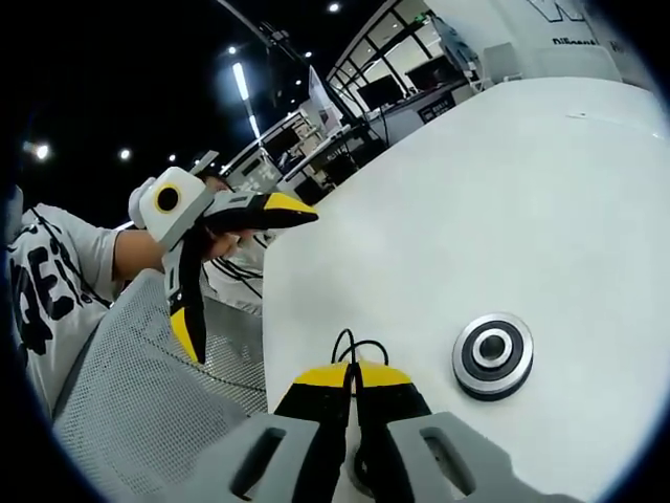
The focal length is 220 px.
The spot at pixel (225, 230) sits 211 millimetres from the camera.
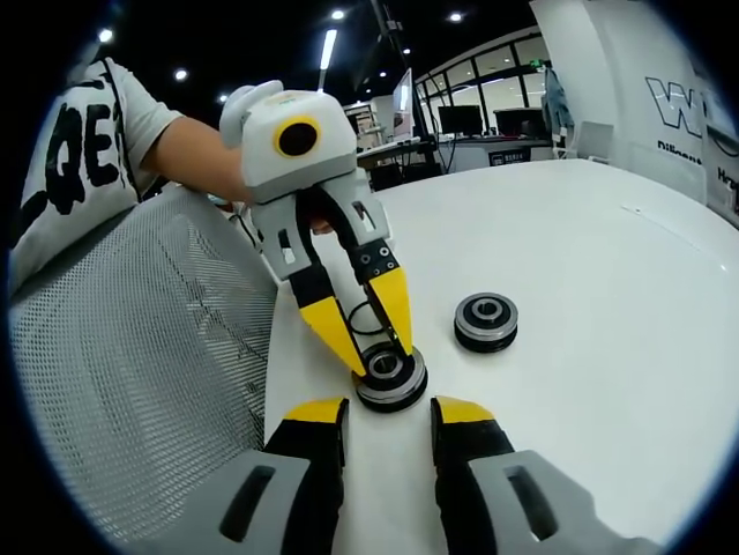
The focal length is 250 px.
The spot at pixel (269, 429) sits 126 millimetres from the camera.
